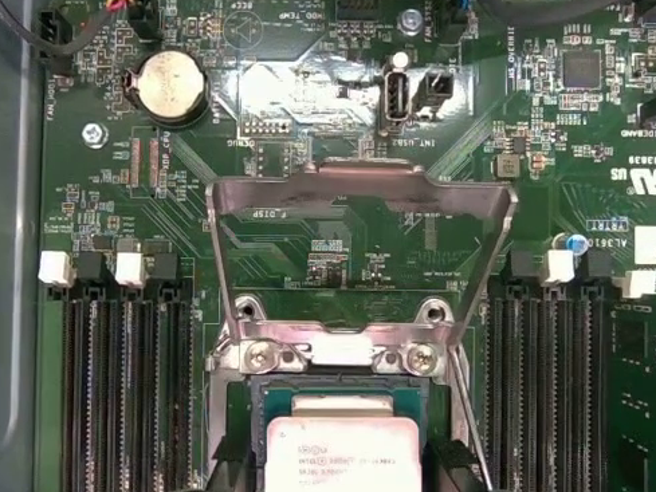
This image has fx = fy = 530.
Prompt: i need the depth for point [129, 216]
(Unit: metres) Tell me briefly.
Response: Along the camera's viewing axis, point [129, 216] is 0.159m out.

Prompt: Is point [121, 315] less than 0.37m away from where the picture was taken? (Y/N)
Response: Y.

Prompt: How far do you reckon point [6, 124] is from point [558, 460] (metres)? Tell me briefly.
Response: The straight-line distance between point [6, 124] and point [558, 460] is 0.187m.

Prompt: Are the camera and point [137, 144] separated by more than 0.1m? (Y/N)
Response: Y.

Prompt: Tell me the distance from the viewpoint to point [12, 467]. (Unit: metres) Tell me briefly.
Response: In this image, the depth of point [12, 467] is roughly 0.147m.

Prompt: Let me know the depth of point [6, 124]. (Unit: metres) Tell me briefly.
Response: Point [6, 124] is at a depth of 0.146m.

Prompt: Depth of point [22, 246] from the viewer (metres)? Tell me briefly.
Response: The estimated depth of point [22, 246] from the camera is 0.152m.

